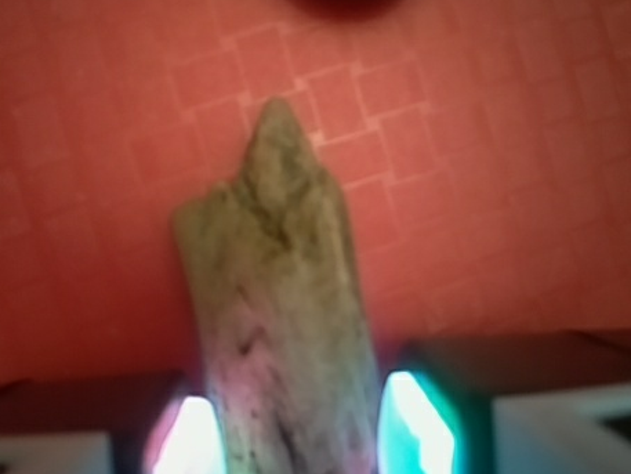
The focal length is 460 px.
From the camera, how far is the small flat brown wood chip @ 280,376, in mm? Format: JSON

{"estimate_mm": 52}

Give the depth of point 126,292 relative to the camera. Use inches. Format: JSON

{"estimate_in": 2.3}

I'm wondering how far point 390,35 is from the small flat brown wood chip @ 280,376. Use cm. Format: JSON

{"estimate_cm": 4.9}

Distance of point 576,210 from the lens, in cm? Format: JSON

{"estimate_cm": 6.9}

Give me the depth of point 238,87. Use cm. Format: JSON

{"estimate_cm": 6.2}

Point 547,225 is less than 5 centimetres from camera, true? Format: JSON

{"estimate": false}

